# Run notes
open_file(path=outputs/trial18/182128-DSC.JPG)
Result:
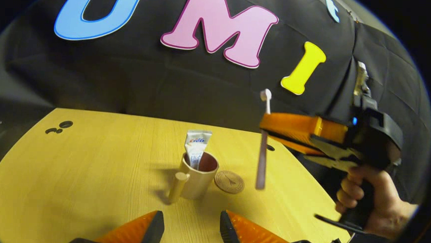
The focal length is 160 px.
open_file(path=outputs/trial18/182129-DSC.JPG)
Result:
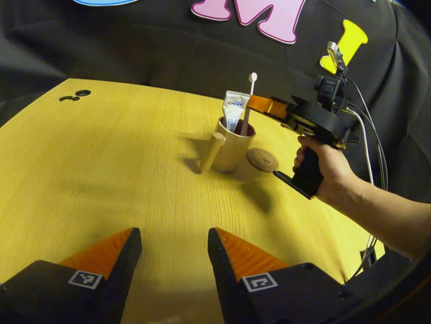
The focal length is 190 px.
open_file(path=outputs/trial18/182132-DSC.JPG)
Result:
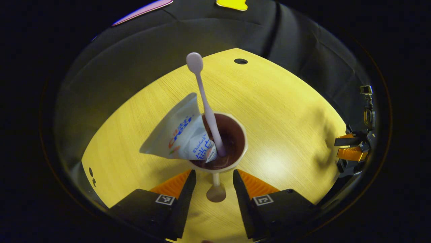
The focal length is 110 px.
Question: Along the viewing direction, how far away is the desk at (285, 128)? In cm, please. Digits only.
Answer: 23.9

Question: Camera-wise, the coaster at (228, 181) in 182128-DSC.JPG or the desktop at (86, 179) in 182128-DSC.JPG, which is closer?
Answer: desktop

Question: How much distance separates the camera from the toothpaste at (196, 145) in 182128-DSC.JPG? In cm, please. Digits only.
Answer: 30.3

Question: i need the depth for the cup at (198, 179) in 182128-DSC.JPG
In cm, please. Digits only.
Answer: 28.7

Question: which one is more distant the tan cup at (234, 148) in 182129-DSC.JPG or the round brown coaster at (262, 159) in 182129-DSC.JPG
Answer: round brown coaster

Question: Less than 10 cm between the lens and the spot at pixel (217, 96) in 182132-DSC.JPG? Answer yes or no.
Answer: No.

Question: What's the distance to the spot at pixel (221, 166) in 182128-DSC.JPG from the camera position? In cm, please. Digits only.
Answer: 46.4

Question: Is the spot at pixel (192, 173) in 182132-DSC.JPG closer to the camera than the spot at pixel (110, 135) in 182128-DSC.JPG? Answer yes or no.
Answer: Yes.

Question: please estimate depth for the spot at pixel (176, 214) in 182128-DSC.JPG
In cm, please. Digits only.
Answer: 26.2

